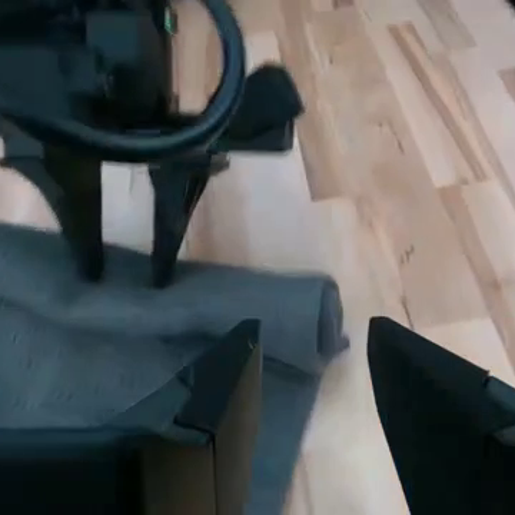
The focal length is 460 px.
Operator: Which way, and how far, should the hand shift sideways to be centered on the roll at (133, 286)?
(A) right: 3.5 in
(B) left: 3.5 in
Robot: B
